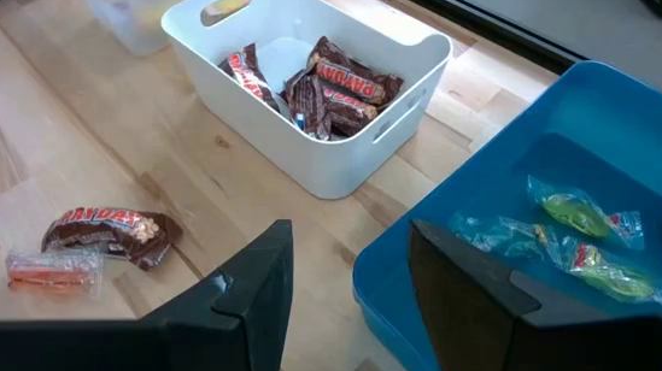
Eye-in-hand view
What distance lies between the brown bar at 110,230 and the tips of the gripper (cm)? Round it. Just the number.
22

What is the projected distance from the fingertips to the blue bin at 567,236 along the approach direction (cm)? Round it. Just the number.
14

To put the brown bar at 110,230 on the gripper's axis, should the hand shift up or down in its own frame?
down

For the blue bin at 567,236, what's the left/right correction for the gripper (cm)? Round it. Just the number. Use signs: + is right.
16

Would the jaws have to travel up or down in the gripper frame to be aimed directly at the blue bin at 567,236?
down

